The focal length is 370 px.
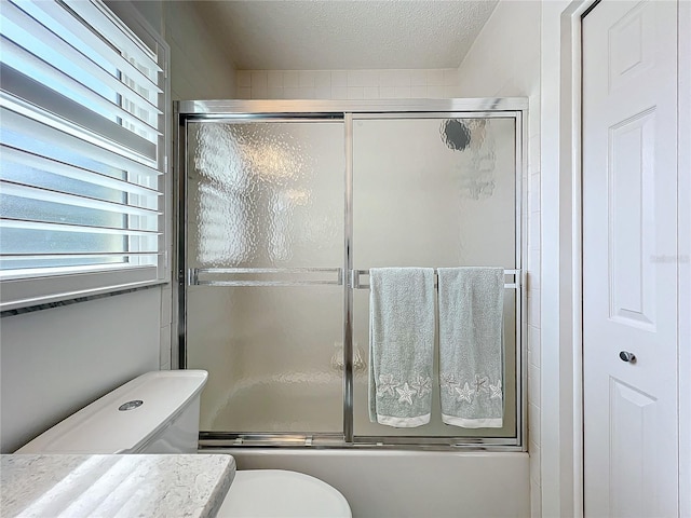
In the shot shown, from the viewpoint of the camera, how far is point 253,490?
125 cm

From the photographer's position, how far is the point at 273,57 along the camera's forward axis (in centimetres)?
230

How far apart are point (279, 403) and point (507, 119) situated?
4.78 feet

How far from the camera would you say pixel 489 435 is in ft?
4.78

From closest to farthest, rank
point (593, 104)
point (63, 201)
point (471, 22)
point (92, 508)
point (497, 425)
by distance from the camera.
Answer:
point (92, 508) < point (63, 201) < point (593, 104) < point (497, 425) < point (471, 22)

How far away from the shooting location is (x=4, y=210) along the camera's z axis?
0.78 meters

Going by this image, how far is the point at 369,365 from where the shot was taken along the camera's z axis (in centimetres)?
145

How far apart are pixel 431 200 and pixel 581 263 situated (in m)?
0.56

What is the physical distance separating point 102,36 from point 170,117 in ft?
1.29

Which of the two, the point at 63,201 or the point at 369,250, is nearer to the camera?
the point at 63,201

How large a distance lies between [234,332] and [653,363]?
1361mm

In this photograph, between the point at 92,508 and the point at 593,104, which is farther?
the point at 593,104

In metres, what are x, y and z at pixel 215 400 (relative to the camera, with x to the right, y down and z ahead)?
(-0.53, 0.58, 1.54)

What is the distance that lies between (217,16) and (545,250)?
1.84 m

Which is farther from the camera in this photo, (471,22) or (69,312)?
(471,22)

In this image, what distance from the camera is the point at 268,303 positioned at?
4.99 feet

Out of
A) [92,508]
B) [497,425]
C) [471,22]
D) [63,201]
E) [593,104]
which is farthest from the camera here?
[471,22]

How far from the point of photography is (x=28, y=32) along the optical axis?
2.56 feet

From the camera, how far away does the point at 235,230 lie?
4.90 feet

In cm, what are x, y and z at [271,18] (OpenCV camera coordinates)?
(-37, -120, 187)

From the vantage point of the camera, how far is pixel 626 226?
100 cm

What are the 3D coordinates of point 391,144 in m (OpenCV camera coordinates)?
(0.18, -0.45, 1.47)

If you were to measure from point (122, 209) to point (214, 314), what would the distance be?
59 centimetres
